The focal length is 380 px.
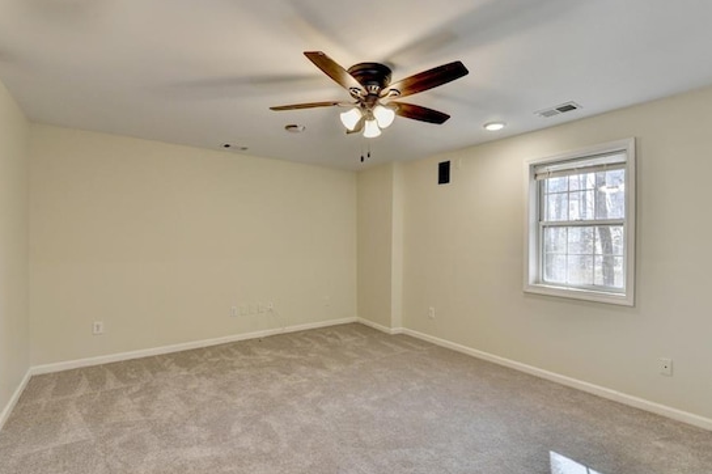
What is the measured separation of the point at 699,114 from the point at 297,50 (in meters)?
2.78

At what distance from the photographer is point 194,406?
9.56 ft

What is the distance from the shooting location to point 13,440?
2.44 m

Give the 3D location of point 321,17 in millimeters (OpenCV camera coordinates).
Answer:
(-165, -1075, 1902)

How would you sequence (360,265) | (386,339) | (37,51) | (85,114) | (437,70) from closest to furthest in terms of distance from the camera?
(437,70) < (37,51) < (85,114) < (386,339) < (360,265)

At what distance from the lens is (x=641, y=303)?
2.79m

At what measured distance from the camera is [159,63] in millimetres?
2420

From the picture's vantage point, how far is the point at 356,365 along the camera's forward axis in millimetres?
3820

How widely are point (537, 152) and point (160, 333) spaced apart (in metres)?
4.44

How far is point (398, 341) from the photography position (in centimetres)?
473

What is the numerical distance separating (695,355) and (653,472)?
1.04m

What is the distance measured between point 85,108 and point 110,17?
5.43 feet

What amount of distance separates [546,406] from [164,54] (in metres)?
3.59

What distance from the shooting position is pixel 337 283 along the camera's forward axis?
18.7 ft

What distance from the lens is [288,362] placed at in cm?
395

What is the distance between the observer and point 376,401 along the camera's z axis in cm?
297

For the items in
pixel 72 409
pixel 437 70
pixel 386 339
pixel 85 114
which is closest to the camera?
pixel 437 70

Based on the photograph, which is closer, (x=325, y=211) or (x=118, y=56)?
(x=118, y=56)

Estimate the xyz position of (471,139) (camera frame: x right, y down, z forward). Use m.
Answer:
(1.24, -1.03, 3.97)

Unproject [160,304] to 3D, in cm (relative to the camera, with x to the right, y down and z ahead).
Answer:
(-218, 76, 431)

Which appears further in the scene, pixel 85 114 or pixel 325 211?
pixel 325 211

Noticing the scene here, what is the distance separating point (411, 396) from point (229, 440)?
143 cm

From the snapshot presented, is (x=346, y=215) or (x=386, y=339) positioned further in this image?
(x=346, y=215)
